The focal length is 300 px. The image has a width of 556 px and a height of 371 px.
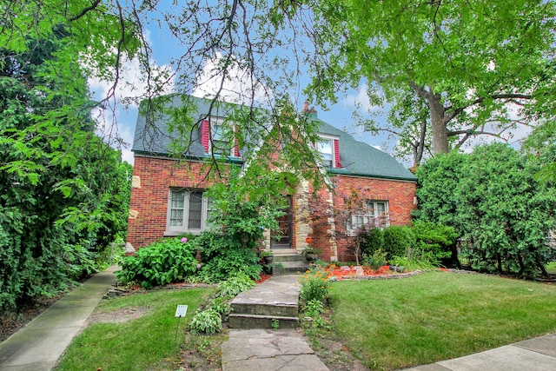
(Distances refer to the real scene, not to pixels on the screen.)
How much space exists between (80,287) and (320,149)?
29.2 feet

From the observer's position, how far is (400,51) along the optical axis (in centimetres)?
317

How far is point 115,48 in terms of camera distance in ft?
11.8

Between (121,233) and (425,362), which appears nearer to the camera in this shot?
(425,362)

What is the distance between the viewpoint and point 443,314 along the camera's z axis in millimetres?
4902

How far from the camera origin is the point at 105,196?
3.26m

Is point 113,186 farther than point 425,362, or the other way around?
point 113,186

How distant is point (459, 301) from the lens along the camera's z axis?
18.5 ft

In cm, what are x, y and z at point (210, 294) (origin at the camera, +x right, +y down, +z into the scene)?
(-131, 214, 578)

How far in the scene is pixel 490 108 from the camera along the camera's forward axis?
344 cm

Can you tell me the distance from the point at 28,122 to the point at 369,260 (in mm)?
9001

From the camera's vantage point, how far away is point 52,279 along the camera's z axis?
5.33 meters

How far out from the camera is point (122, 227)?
10953 mm

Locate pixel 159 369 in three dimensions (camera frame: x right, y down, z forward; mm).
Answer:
(-1280, 1987, 3197)

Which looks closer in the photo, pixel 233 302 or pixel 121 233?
pixel 233 302

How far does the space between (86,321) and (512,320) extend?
22.4ft

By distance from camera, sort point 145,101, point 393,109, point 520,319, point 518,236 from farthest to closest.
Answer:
1. point 393,109
2. point 518,236
3. point 520,319
4. point 145,101

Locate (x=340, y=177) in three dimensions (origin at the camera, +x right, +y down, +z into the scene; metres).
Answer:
(2.36, -0.30, 11.26)

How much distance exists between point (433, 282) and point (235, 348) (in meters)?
5.49

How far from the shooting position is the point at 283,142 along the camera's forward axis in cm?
357

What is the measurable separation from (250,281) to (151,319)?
252 cm

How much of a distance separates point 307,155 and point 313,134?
0.28m

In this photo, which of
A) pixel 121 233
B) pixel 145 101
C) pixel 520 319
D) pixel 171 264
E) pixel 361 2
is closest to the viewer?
pixel 361 2
